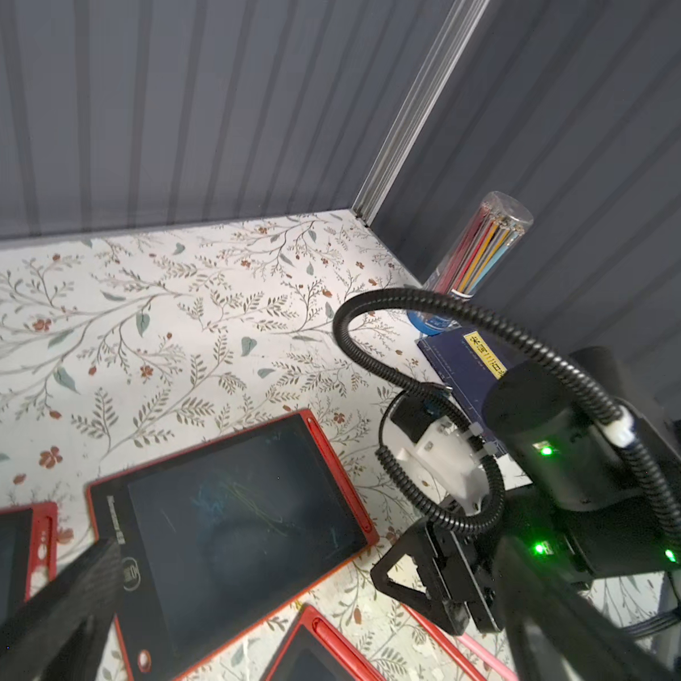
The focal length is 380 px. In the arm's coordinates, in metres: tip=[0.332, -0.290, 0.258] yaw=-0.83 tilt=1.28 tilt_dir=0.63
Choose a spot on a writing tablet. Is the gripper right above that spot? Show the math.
Writing tablet: at (231, 523)
Spot straight below the gripper: (180, 677)
Gap right in the picture: about 0.021 m
Gap up in the picture: about 0.096 m
Picture right, in the arm's axes = (cos(yaw), sin(yaw)) = (cos(-0.83), sin(-0.83)) = (0.675, -0.738)
Picture up, in the arm's axes = (-sin(yaw), cos(yaw)) = (0.738, 0.675)
Move = gap right * picture right + gap up * picture up = 0.021 * (0.675, -0.738) + 0.096 * (0.738, 0.675) = (0.085, 0.049) m
Goal = tip + move = (0.332, -0.290) + (0.085, 0.049) = (0.417, -0.241) m
Distance to move = sqrt(0.085^2 + 0.049^2) = 0.098 m
Lined up (within 0.02 m)? 0.098 >= 0.02, so no
